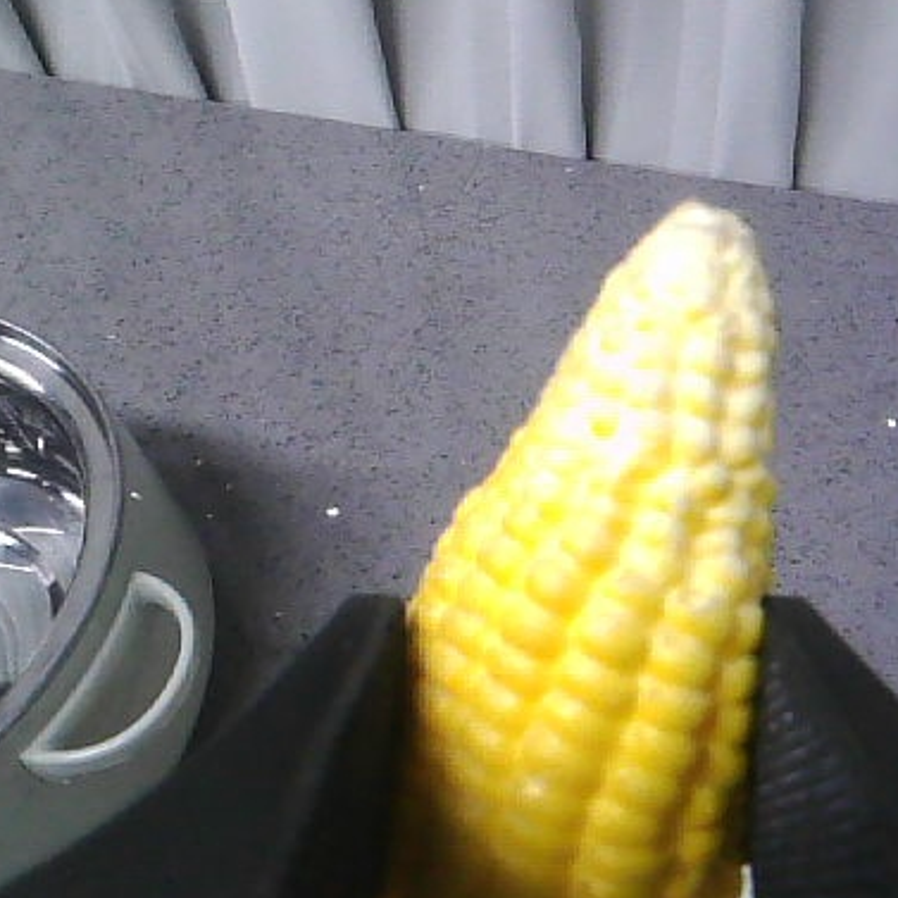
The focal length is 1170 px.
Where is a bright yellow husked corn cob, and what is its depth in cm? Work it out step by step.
Position in the image: (568, 853)
Endpoints: (420, 585), (757, 633)
Span in pixels = √((757 - 420)² + (633 - 585)²) = 340 px
Real span ≈ 3.3 cm
Distance from the camera = focal length × real span / span in pixels = 1170 × 3.3 / 340 = 11.4 cm
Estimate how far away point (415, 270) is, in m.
0.675
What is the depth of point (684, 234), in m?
0.117
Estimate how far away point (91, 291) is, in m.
0.671
